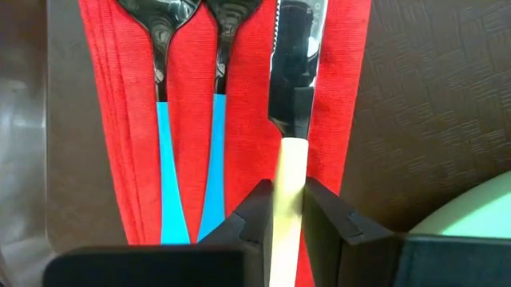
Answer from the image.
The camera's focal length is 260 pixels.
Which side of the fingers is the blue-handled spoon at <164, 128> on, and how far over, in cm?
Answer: left: 5.7 centimeters
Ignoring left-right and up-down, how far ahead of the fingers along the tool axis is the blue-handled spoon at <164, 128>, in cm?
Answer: approx. 2.3 centimeters
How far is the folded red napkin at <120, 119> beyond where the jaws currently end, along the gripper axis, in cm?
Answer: approx. 2.6 centimeters
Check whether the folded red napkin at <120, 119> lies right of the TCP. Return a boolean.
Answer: false
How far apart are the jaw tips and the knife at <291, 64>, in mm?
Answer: approx. 50 millimeters
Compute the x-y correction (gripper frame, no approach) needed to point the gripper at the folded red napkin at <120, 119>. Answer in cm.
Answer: left: 7.8 centimeters, up: 2.3 centimeters
